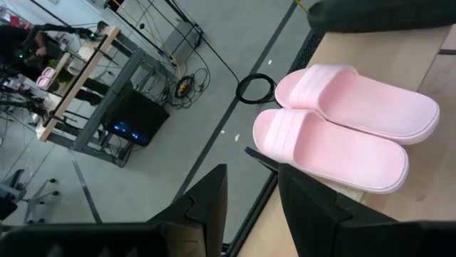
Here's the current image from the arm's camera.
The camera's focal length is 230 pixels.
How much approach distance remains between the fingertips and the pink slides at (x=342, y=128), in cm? 23.3
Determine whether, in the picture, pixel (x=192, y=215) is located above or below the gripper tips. below
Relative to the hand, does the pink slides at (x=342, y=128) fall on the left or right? right
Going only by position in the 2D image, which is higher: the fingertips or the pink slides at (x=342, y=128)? the pink slides at (x=342, y=128)
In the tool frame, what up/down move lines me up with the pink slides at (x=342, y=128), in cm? 6.1 down
